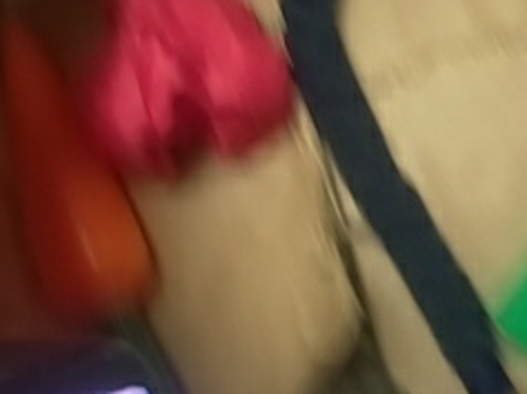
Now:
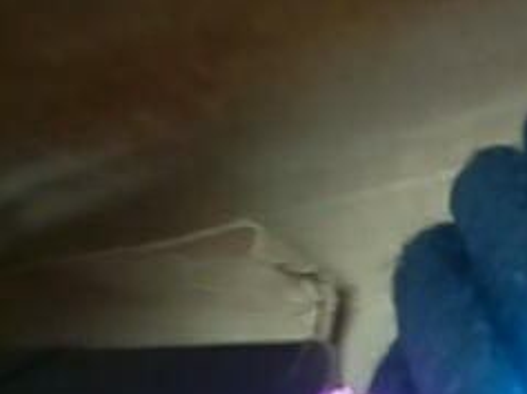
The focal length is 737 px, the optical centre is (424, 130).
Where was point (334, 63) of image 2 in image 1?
out of view
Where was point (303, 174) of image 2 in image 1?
out of view
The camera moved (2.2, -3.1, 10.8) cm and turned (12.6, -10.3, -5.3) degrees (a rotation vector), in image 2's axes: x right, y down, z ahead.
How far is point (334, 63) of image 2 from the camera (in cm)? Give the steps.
Match in image 1: out of view, so can't triangulate
Estimated depth ≈ 15.0 cm
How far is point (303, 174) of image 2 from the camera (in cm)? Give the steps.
Match in image 1: out of view, so can't triangulate
Estimated depth ≈ 14.9 cm
